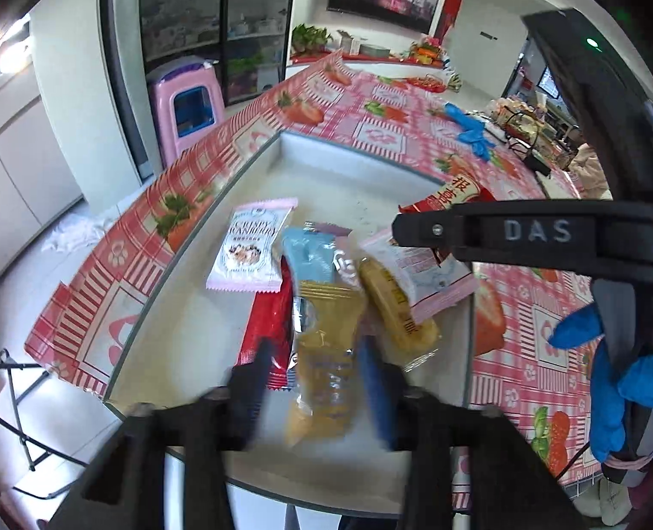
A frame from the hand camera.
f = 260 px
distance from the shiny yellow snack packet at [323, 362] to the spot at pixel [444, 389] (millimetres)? ~93 mm
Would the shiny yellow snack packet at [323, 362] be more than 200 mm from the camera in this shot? no
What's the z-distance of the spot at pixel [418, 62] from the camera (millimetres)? That's 2188 mm.
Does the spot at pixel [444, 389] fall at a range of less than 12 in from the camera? yes
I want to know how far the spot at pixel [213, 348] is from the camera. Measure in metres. Around 0.153 m.
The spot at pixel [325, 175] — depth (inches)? Depth: 10.4 in.
